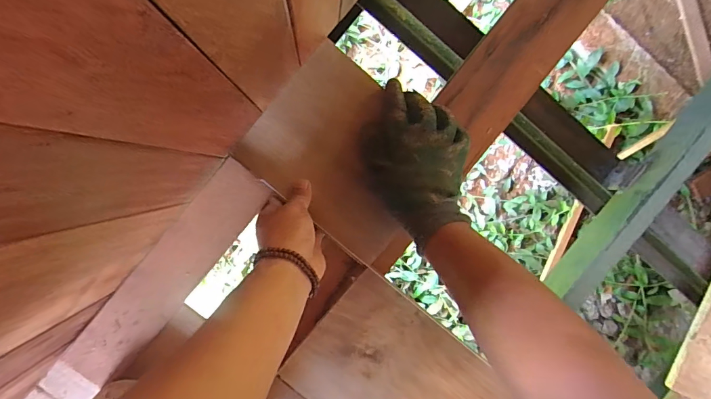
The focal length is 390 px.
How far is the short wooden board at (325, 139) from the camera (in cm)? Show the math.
Opposite edges: (260, 116), (398, 229)
Actual size: about 20.4 cm
Size in pixels = sqrt((398 - 260)^2 + (229 - 116)^2) = 178 px
Depth = focal length * actual size / size in pixels = 390 * 20.4 / 178 = 44.7 cm
